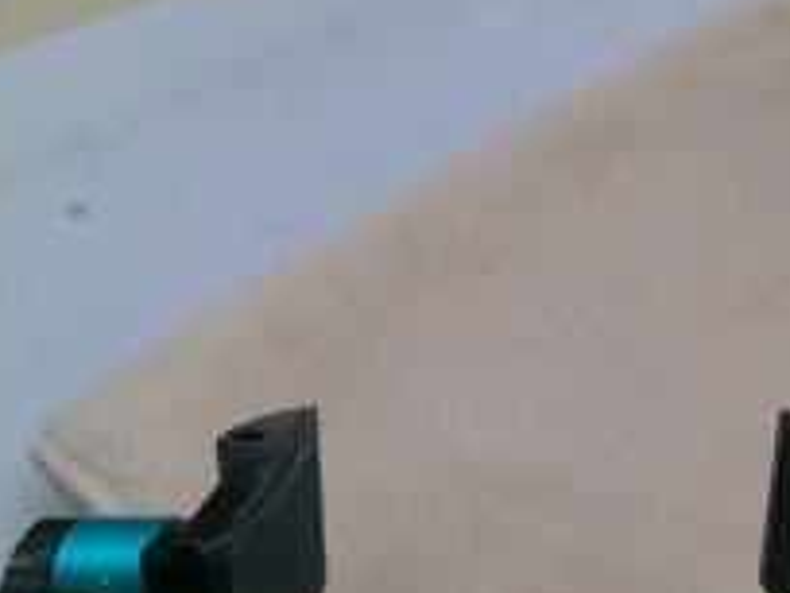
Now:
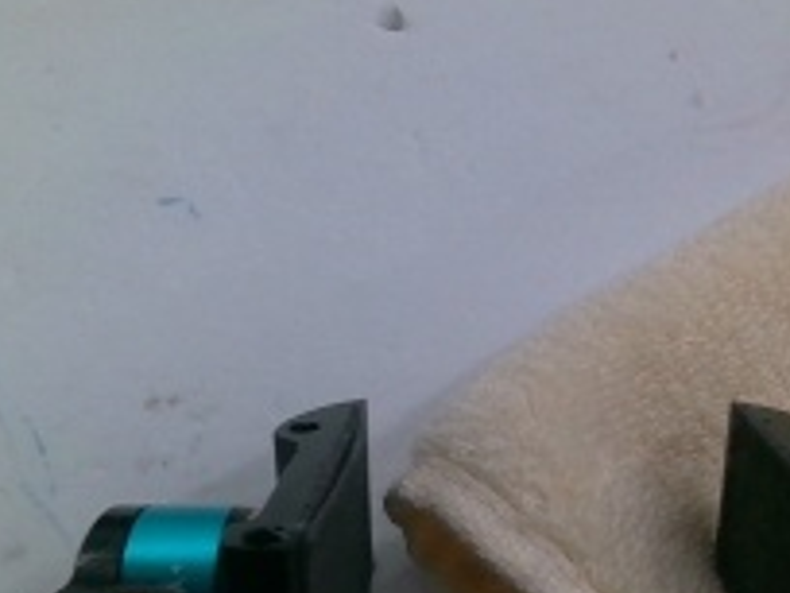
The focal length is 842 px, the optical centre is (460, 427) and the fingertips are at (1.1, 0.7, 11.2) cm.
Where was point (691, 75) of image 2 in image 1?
[264, 213]
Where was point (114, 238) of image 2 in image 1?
out of view
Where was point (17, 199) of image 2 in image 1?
out of view
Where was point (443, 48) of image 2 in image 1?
[107, 223]
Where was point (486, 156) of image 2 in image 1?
[127, 282]
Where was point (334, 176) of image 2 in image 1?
[32, 307]
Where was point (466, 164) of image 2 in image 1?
[114, 289]
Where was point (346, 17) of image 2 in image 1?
[46, 213]
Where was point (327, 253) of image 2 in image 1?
[25, 349]
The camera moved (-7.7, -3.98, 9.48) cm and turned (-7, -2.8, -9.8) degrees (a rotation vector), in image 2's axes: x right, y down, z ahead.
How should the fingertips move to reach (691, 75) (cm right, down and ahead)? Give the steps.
Same point in image 1: (264, 213)
Lens distortion: small
With the camera's turn undone = (264, 213) rotated by (7, 2.8, 9.8) degrees = (349, 74)
Shift in x = 349 − 691 = -342 px
Pixels from centre = 349 − 460 = -111 px
Depth = (focal length × move right − pixels from centre × move ahead) / shift = (842 × (-7.7) − (-111) × 9.48) / (-342) = (-6483.4 − (-1052.28)) / (-342) = -5431.12 / (-342) = 15.9 cm
Right of the camera = (x − centre x) × depth / focal length = (691 − 460) × 15.9 / 842 = 4.4 cm
Down from the camera = (y − centre y) × depth / focal length = (75 − 427) × 15.9 / 842 = -6.6 cm
Offset = (right, down, depth) − fingertips = (4.4, -6.6, 15.9) − (1.1, 0.7, 11.2) = (3.3, -7.3, 4.7) cm
If I closed now, would that point be between the fingertips? no
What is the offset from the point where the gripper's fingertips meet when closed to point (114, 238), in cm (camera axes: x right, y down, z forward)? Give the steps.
Same point in image 1: out of view, so can't triangulate
Estimated depth ≈ 12.2 cm
Right of the camera = (x − centre x) × depth / focal length = (114 − 460) × 12.2 / 842 = -5.0 cm
Down from the camera = (y − centre y) × depth / focal length = (238 − 427) × 12.2 / 842 = -2.7 cm
Offset = (right, down, depth) − fingertips = (-5.0, -2.7, 12.2) − (1.1, 0.7, 11.2) = (-6.1, -3.4, 1.0) cm
If I closed now, would that point be between the fingertips? no
